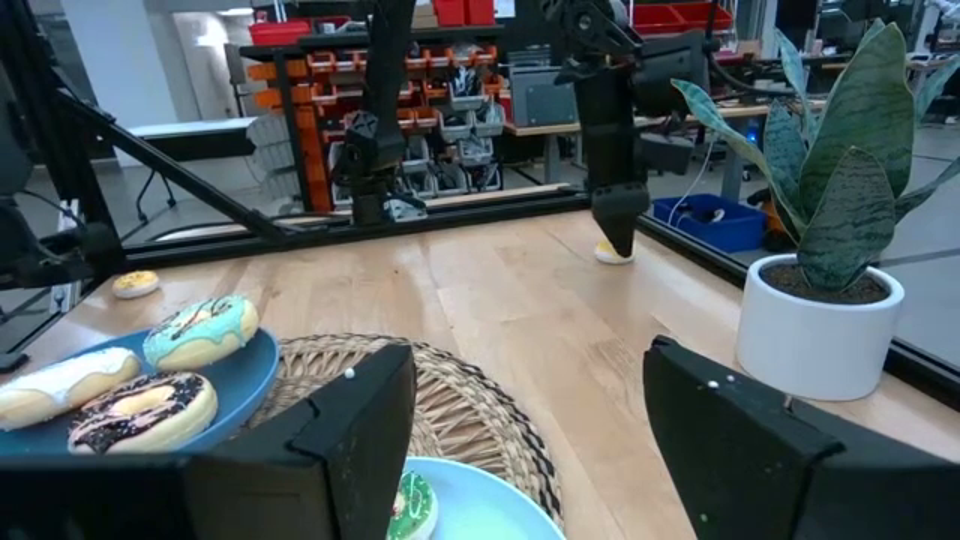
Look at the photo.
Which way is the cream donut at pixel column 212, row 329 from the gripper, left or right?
Left
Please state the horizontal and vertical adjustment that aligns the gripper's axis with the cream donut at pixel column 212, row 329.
21.3 centimetres to the left / 10.8 centimetres down
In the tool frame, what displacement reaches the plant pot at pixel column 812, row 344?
21.2 centimetres to the right / 10.4 centimetres down / 19.5 centimetres forward
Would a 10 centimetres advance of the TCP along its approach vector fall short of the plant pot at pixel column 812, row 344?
Yes
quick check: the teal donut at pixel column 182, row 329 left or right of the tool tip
Left
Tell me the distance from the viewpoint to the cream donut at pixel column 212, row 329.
35.8 centimetres
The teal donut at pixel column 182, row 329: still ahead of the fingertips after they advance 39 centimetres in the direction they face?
No
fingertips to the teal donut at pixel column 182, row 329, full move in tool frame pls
23.5 centimetres to the left / 10.8 centimetres down / 22.4 centimetres forward
